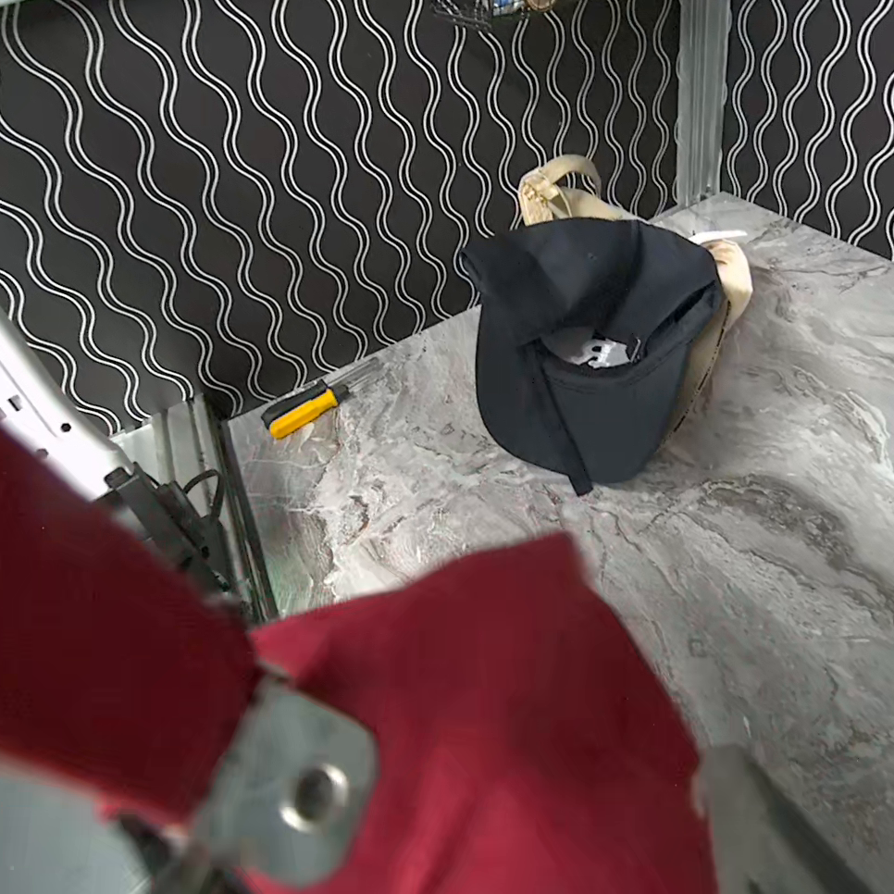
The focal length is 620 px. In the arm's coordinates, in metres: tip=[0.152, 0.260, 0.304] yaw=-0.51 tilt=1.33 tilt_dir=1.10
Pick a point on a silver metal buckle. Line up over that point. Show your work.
Silver metal buckle: at (291, 789)
Where the gripper would land: below the picture
Error right in the picture ~ -0.026 m
Error up in the picture ~ -0.007 m, after correcting for the viewing angle (in raw pixels, the point is above the landing spot)
Picture right, in the arm's axes = (cos(yaw), sin(yaw)) = (cos(-0.51), sin(-0.51)) = (0.873, -0.488)
Picture up, in the arm's axes = (-sin(yaw), cos(yaw)) = (0.488, 0.873)
Move = error right * picture right + error up * picture up = -0.026 * (0.873, -0.488) + (-0.007) * (0.488, 0.873) = (-0.026, 0.007) m
New position = tip + move = (0.152, 0.260) + (-0.026, 0.007) = (0.126, 0.267) m
Distance to move = sqrt((-0.026)**2 + 0.007**2) = 0.027 m
Lined up before moving (within 0.02 m)? 0.027 >= 0.02, so no
